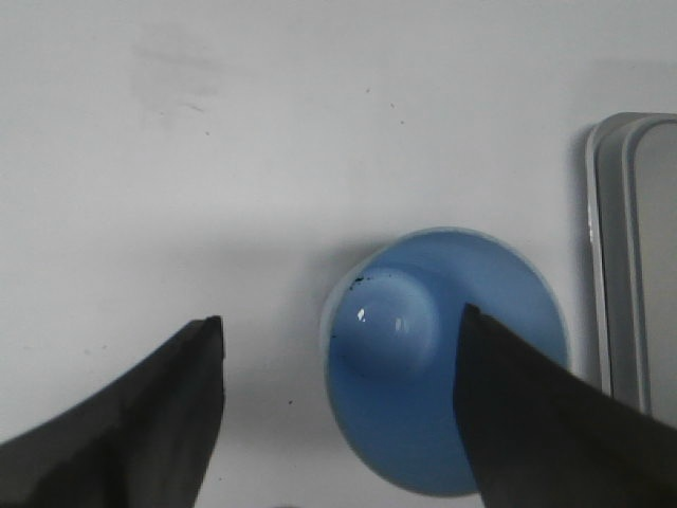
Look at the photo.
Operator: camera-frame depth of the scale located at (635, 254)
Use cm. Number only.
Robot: 21.8
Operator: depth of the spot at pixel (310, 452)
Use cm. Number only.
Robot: 22.2
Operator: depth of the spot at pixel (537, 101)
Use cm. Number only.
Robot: 25.6
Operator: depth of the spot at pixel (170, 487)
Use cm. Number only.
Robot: 8.6
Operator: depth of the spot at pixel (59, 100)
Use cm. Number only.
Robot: 21.7
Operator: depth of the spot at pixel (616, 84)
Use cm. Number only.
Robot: 26.3
